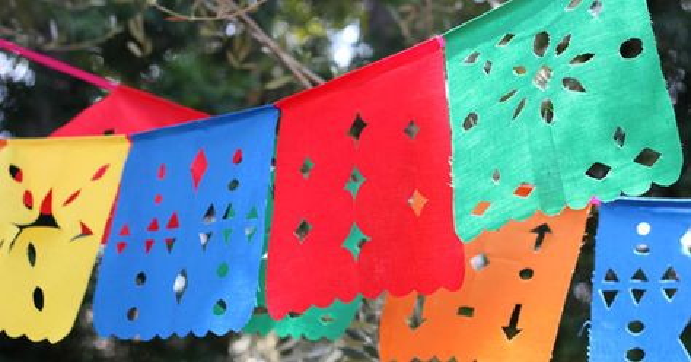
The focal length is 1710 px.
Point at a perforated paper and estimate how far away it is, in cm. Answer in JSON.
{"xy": [363, 189], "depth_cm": 149.4}
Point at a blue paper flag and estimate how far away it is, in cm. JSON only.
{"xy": [187, 229], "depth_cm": 162.6}
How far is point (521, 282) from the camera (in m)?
1.629
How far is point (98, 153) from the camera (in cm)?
169.5
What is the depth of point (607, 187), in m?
1.322
